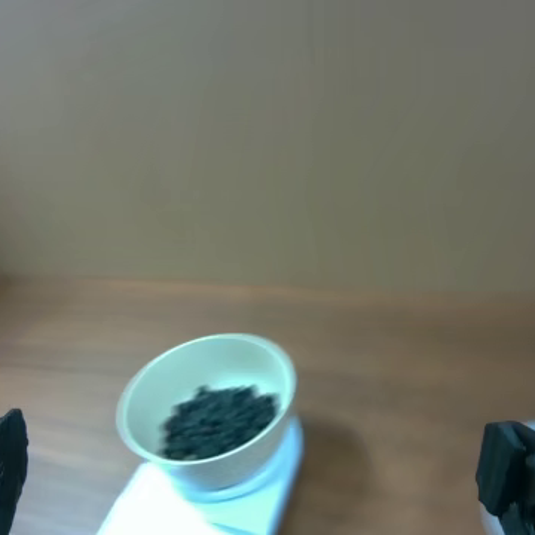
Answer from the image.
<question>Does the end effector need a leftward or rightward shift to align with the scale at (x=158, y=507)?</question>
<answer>left</answer>
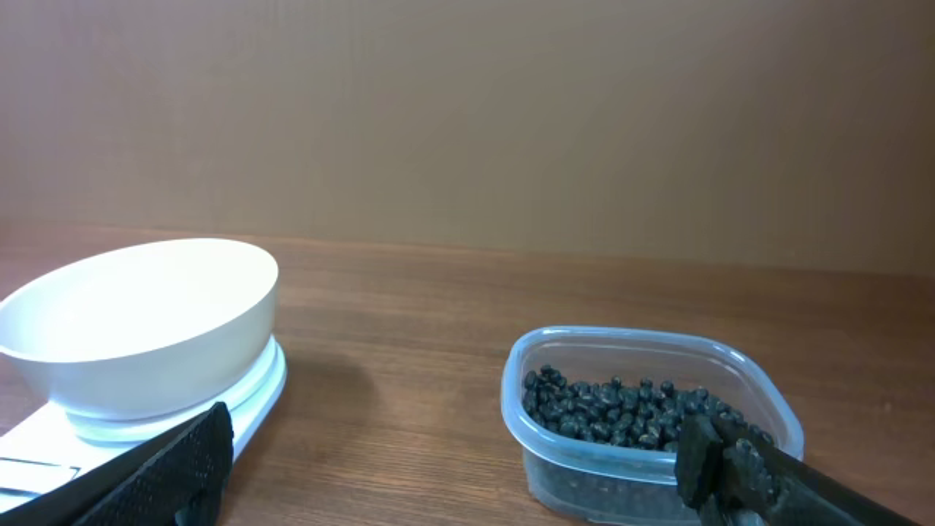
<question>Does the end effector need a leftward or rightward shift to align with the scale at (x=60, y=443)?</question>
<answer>left</answer>
